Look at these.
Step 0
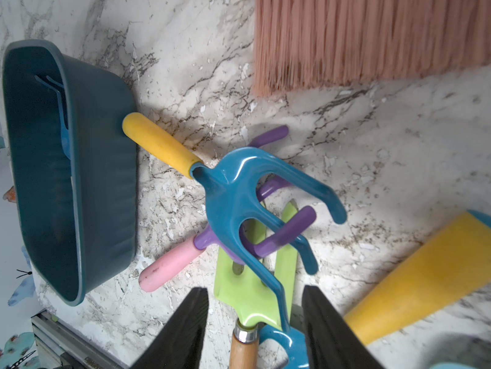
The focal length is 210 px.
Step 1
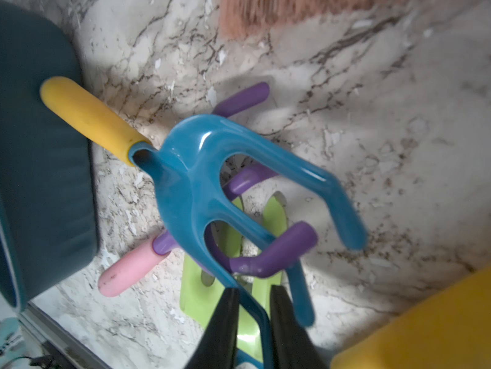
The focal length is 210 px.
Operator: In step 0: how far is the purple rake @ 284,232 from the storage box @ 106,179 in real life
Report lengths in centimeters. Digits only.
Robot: 18
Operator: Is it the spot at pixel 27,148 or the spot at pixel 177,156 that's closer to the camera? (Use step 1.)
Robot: spot at pixel 177,156
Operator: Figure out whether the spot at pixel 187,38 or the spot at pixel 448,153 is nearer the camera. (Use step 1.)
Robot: spot at pixel 448,153
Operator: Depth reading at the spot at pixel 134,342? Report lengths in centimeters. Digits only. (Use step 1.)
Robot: 24
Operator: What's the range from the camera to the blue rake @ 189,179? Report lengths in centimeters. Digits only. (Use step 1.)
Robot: 10
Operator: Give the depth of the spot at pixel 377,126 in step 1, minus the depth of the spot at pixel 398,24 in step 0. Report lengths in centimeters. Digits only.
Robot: -2
